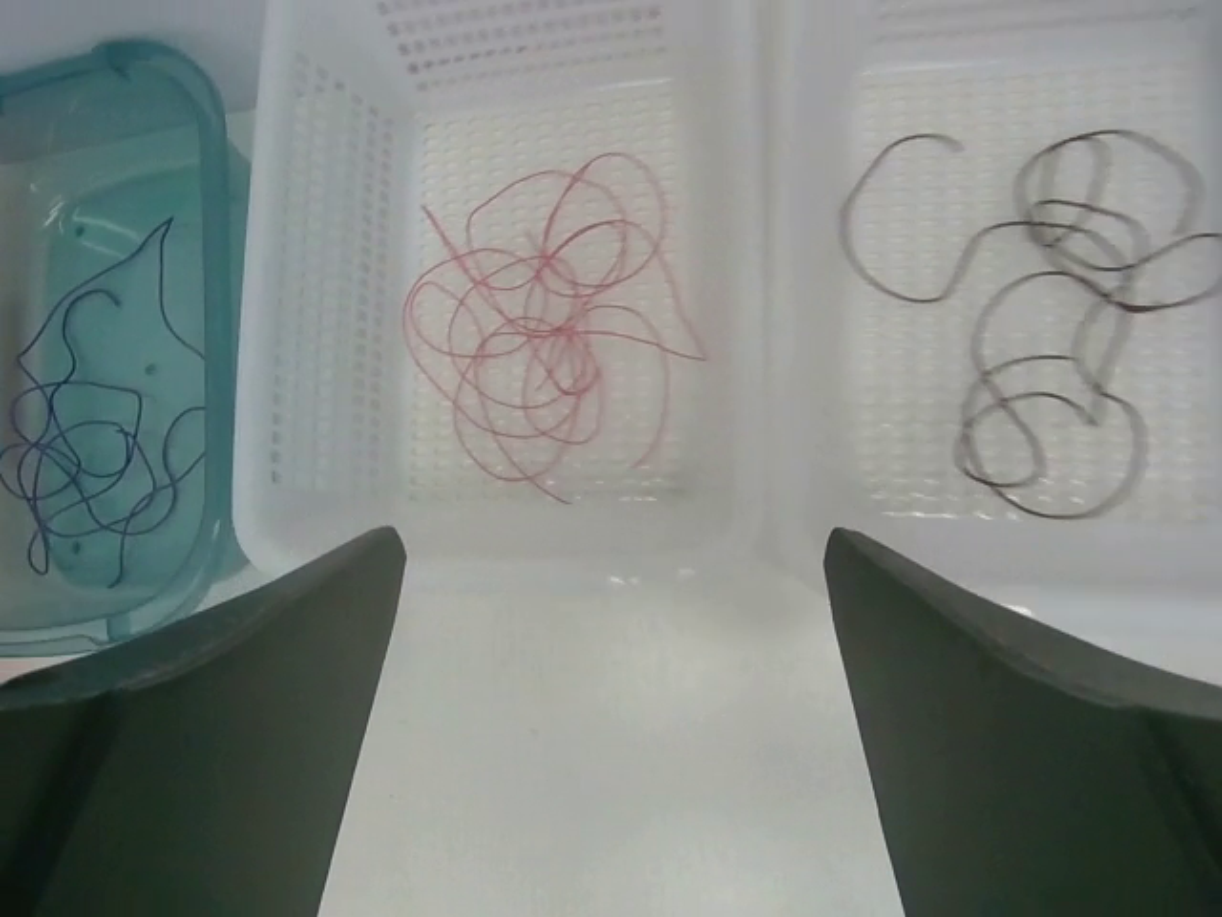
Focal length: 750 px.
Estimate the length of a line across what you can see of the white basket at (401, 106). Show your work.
Physical span ≈ 26.8 cm
Opposite edges: (245, 292), (762, 292)
Span in the image = 762 − 245 = 517 px
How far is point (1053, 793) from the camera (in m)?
0.073
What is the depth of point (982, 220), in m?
0.419
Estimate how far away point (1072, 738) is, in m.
0.070
